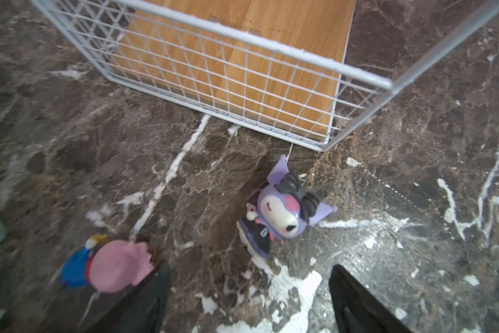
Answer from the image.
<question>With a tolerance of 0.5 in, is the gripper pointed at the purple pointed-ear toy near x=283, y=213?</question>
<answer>nope</answer>
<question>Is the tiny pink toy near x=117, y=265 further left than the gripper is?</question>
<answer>yep</answer>
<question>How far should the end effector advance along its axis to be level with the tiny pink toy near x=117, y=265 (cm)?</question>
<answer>1.7</answer>
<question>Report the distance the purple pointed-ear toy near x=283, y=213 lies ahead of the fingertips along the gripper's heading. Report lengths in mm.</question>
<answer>32</answer>
